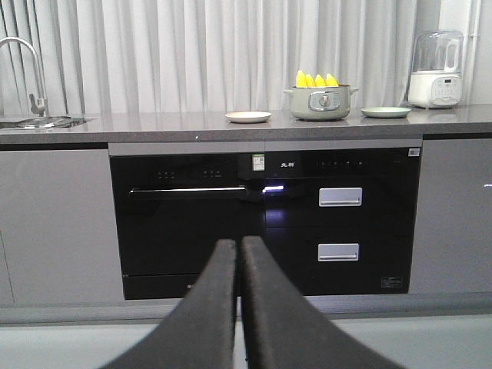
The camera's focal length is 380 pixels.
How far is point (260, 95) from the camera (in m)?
1.973
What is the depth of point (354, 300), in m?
1.606
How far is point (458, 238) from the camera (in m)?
1.526
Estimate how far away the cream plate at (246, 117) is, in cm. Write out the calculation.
True span ≈ 18.2 cm
Edges: (225, 117), (270, 117)
Span in the image = 270 − 225 = 45 px
Depth = focal length × true span ÷ span in the image = 380 × 18.2 ÷ 45 = 153.7 cm
